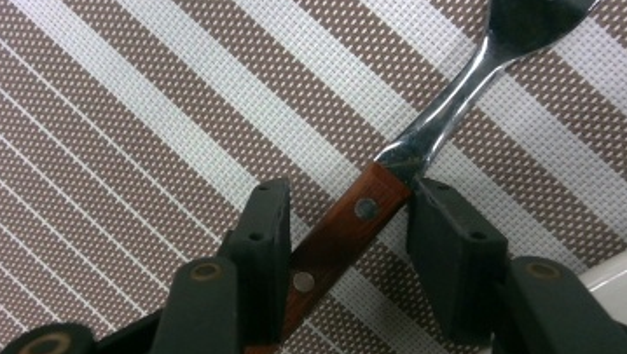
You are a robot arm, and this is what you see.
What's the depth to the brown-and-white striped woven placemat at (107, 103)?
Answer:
12.2 cm
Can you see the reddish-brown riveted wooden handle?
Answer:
yes
